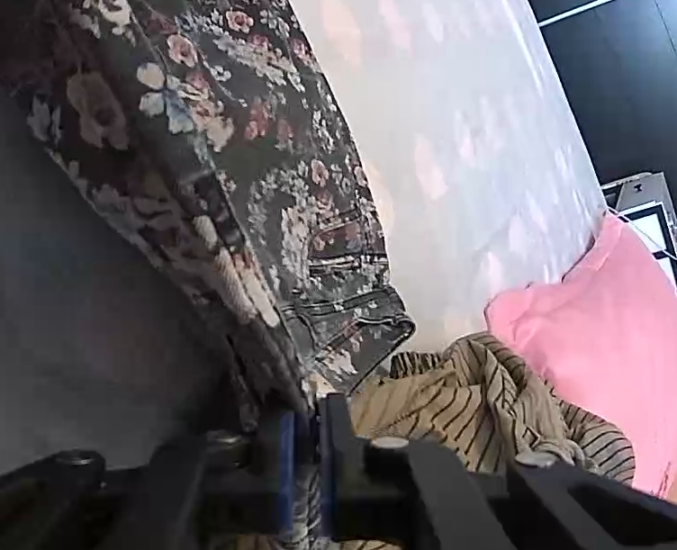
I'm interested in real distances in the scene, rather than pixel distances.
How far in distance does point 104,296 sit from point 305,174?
19.0cm

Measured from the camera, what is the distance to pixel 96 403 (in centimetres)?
29.3

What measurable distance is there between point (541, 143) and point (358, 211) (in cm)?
78.1

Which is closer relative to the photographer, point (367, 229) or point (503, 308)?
point (367, 229)

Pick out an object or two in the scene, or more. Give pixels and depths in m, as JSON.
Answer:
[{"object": "pink cushion", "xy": [619, 346], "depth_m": 0.865}]

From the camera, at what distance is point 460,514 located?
0.247 feet

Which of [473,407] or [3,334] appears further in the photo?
[473,407]

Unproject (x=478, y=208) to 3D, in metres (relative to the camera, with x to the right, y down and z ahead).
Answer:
(0.170, -0.080, 0.804)

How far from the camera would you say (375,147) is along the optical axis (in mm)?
612

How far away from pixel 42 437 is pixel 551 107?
1269 millimetres

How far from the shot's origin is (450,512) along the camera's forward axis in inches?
2.98

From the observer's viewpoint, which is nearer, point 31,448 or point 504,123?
point 31,448

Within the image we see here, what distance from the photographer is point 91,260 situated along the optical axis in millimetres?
308

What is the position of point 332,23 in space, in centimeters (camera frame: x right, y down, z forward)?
(-0.5, -23.6, 60.5)

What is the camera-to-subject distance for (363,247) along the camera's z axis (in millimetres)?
492

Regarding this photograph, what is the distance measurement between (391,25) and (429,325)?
0.349 metres

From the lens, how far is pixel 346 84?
597 mm

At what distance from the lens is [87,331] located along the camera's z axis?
0.299 meters
